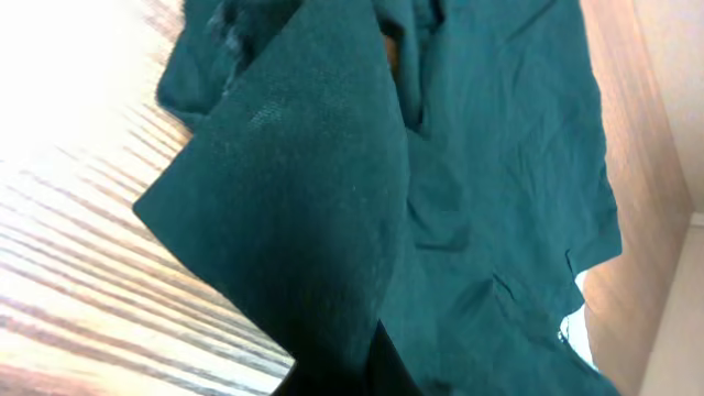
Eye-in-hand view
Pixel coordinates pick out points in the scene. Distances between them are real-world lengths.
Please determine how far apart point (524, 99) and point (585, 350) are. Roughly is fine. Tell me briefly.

About 37 cm, straight-line.

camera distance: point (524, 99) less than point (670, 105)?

yep

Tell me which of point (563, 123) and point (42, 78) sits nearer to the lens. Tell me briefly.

Point (42, 78) is nearer.

